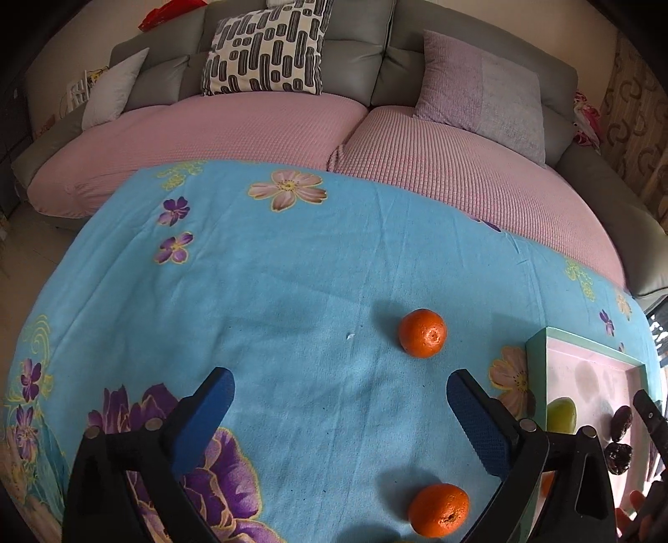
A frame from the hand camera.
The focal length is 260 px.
The orange at <423, 331> is approximately 1.4 in in width.
